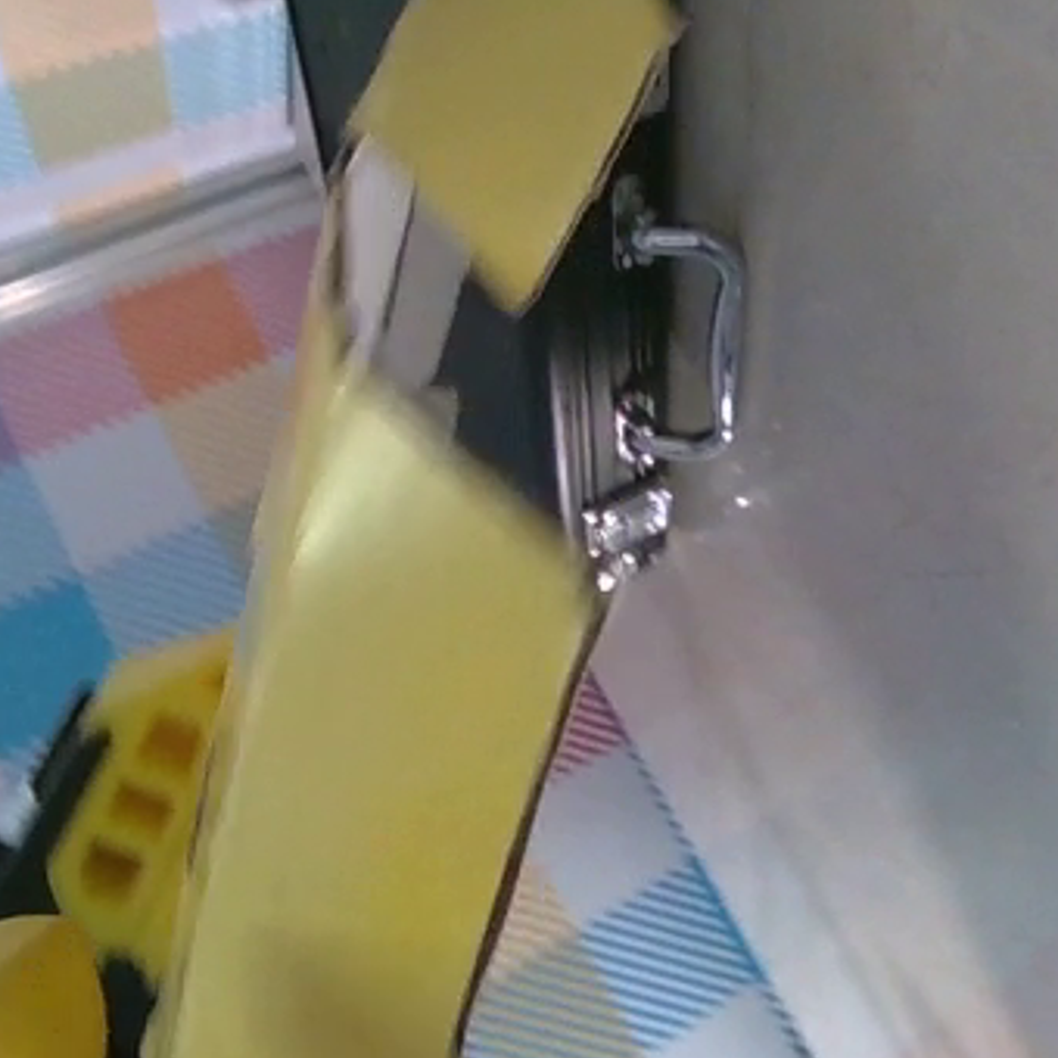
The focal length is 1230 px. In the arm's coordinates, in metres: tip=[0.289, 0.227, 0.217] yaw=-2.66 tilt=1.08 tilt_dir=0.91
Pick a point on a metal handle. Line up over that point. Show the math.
Metal handle: pixel (695, 343)
Spot straight below the gripper: right of the image
Gap right in the image: about -0.259 m
Gap up in the image: about -0.208 m
Image right, in the arm's axes = (cos(yaw), sin(yaw)) = (cos(-2.66), sin(-2.66)) = (-0.886, -0.463)
Image up, in the arm's axes = (-sin(yaw), cos(yaw)) = (0.463, -0.886)
Move = gap right * image right + gap up * image up = -0.259 * (-0.886, -0.463) + (-0.208) * (0.463, -0.886) = (0.133, 0.304) m
New position = tip + move = (0.289, 0.227) + (0.133, 0.304) = (0.422, 0.531) m
Length of the move = sqrt(0.133^2 + 0.304^2) = 0.332 m
Lined up to begin with (within 0.02 m)? 0.332 >= 0.02, so no
